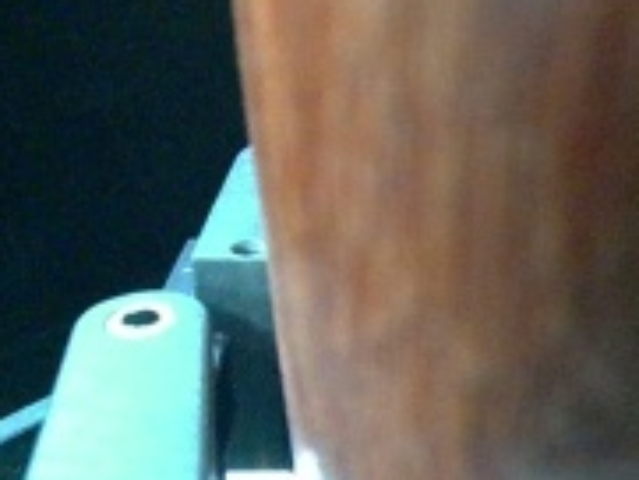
**Question:** From where this photo was taken, how far away is the spot at pixel <146, 72> (cm)?
**Answer:** 124

**Question:** How far off is the spot at pixel <15, 224> from the spot at pixel <33, 104> (cm)?
**Answer:** 19

**Question:** Need the farther of the spot at pixel <5, 30> and the spot at pixel <19, 390> from the camera.
**Answer:** spot at pixel <19, 390>

